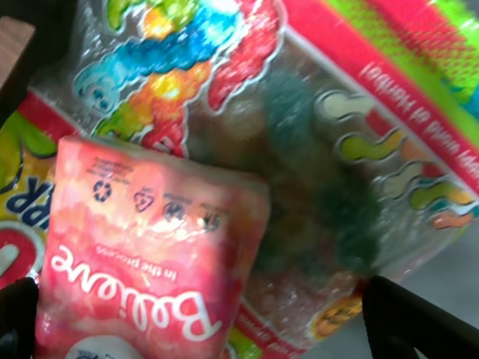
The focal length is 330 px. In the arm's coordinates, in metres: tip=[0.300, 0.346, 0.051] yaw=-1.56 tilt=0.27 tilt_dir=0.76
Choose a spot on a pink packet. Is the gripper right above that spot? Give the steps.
Pink packet: pixel (160, 215)
Where the gripper would land: (201, 294)
Error right in the picture ~ -0.007 m
Error up in the picture ~ 0.030 m
Picture right, in the arm's axes = (cos(yaw), sin(yaw)) = (cos(-1.56), sin(-1.56)) = (0.011, -1.000)
Picture up, in the arm's axes = (-sin(yaw), cos(yaw)) = (1.000, 0.011)
Move = error right * picture right + error up * picture up = -0.007 * (0.011, -1.000) + 0.030 * (1.000, 0.011) = (0.030, 0.007) m
Goal = tip + move = (0.300, 0.346) + (0.030, 0.007) = (0.330, 0.353) m
Length of the move = sqrt(0.030**2 + 0.007**2) = 0.031 m
Lined up (within 0.02 m)? 0.031 >= 0.02, so no
